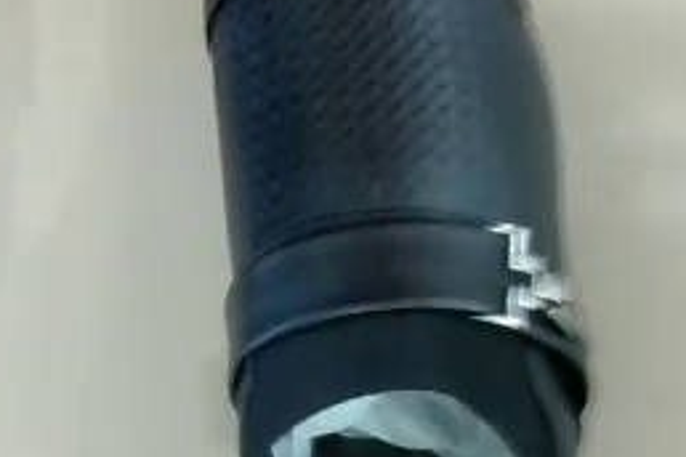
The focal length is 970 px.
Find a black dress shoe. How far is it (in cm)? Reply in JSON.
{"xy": [408, 352], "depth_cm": 19.4}
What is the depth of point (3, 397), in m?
0.321
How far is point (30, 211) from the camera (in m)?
0.303
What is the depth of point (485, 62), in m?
0.220
